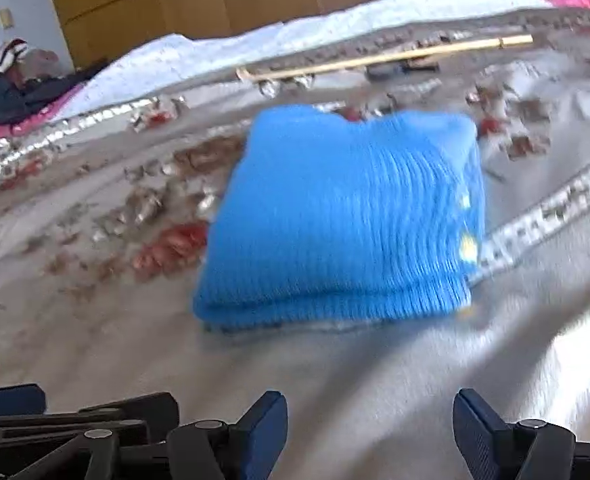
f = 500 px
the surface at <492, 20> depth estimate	77 cm
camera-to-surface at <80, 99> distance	107 cm
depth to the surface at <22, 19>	189 cm
